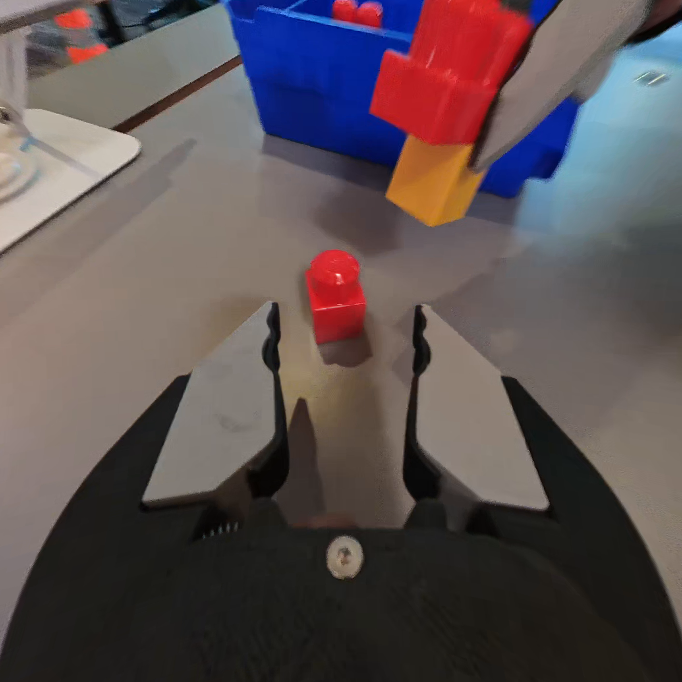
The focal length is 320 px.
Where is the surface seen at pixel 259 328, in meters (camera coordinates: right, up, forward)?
(-0.028, 0.005, 0.112)

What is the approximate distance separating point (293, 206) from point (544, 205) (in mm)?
230

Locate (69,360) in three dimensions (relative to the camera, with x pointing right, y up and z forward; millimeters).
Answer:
(-168, -12, 203)

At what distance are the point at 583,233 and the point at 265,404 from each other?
31.5cm

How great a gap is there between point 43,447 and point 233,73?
0.47m

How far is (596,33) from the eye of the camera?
99 mm

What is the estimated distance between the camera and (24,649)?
4.6 centimetres

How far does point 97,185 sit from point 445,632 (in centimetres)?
38.1

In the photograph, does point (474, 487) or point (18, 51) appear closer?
point (474, 487)

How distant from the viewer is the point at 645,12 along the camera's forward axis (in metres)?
0.10

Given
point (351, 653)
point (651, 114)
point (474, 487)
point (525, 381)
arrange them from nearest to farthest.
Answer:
point (351, 653) < point (474, 487) < point (525, 381) < point (651, 114)

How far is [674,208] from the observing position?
29.0 centimetres

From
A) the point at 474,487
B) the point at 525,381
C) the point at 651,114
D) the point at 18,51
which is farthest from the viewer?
the point at 651,114

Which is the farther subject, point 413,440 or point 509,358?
point 509,358

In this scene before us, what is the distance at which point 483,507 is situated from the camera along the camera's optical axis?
0.202 ft

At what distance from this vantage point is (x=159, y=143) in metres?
0.32

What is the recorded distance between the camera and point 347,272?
0.555 feet

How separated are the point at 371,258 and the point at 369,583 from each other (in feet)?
0.75

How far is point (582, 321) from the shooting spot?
224mm

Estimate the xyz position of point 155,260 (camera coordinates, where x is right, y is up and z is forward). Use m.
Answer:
(-0.141, 0.062, 0.246)

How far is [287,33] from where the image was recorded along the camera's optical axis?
0.25 m

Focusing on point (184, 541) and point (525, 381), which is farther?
point (525, 381)

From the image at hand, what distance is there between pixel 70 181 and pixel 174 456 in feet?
1.11
